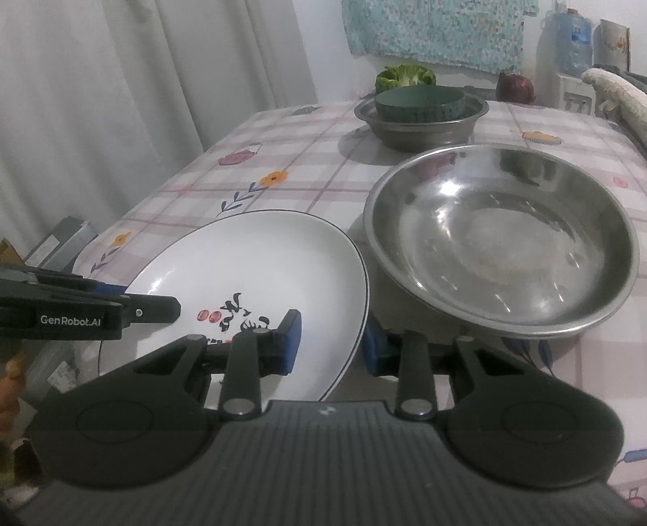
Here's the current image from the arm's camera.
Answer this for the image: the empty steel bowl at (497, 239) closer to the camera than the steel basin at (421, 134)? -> yes
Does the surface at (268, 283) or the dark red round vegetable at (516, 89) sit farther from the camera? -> That's the dark red round vegetable at (516, 89).
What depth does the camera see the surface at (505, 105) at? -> I'd say 43.1 centimetres.
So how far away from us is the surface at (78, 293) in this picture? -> 11.5 centimetres.
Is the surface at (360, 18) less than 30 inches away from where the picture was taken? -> no
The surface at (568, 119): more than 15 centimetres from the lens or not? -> yes
